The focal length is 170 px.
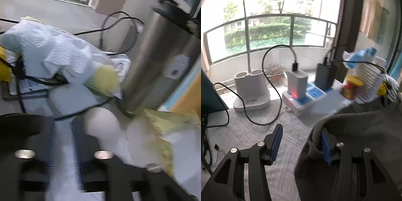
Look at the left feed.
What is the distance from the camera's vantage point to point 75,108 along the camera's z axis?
201 millimetres

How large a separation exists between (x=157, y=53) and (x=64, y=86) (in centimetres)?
12.1

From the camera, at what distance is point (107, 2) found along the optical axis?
1583mm

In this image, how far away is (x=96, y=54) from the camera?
22.9 cm

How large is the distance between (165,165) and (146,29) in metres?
0.155

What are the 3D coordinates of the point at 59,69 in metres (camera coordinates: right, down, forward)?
(-0.046, -0.035, 0.182)

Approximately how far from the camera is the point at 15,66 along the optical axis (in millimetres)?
181

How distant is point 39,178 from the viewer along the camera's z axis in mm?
63

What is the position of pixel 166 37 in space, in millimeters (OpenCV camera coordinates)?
(74, -64, 164)

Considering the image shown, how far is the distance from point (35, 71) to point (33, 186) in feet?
0.475

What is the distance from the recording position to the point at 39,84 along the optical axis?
0.205 meters

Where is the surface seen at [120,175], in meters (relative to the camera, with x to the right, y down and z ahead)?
(0.010, 0.033, 0.070)

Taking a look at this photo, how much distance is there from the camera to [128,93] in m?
0.225

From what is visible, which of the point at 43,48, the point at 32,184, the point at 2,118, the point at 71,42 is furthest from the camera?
the point at 71,42

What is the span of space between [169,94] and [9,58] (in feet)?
0.680

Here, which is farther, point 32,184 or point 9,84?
point 9,84

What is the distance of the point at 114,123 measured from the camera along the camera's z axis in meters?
0.180

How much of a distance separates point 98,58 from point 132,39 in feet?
0.753

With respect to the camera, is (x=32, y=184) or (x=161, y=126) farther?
(x=161, y=126)

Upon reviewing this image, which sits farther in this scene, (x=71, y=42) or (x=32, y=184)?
(x=71, y=42)

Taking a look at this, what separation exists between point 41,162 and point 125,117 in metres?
0.181

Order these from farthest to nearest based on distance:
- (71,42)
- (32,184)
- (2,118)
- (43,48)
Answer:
(71,42)
(43,48)
(2,118)
(32,184)

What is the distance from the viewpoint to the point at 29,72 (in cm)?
17.7
